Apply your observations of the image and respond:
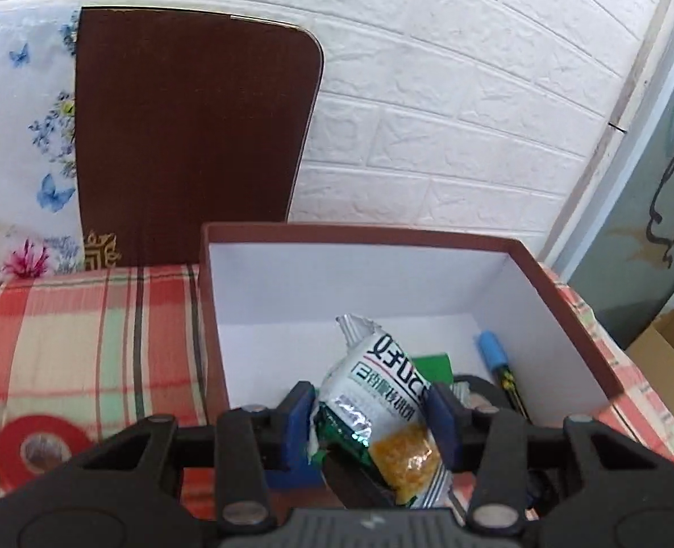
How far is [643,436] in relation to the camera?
1.159 feet

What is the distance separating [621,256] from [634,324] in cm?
51.8

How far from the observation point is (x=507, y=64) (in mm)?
419

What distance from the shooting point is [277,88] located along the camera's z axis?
336 millimetres

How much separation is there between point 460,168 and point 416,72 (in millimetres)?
149

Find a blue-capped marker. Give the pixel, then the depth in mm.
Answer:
[500, 362], 372 mm

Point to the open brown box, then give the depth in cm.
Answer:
(552, 289), 33.4 cm

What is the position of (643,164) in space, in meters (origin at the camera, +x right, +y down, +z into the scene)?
(0.546, -0.207, 0.600)

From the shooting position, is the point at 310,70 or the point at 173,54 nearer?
the point at 173,54

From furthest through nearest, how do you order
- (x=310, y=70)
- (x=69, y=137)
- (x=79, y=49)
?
(x=310, y=70)
(x=69, y=137)
(x=79, y=49)

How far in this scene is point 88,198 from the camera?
324 millimetres

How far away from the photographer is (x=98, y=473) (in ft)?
0.209

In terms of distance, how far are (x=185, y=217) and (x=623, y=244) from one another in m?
0.843

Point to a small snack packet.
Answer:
(381, 397)

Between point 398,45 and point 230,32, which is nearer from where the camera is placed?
point 230,32

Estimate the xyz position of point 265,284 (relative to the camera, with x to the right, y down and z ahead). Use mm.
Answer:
(-54, 8, 318)

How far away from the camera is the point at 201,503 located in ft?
0.758

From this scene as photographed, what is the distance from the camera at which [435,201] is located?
1.702 ft

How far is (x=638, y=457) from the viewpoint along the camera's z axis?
62mm

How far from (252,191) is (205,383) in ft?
0.598
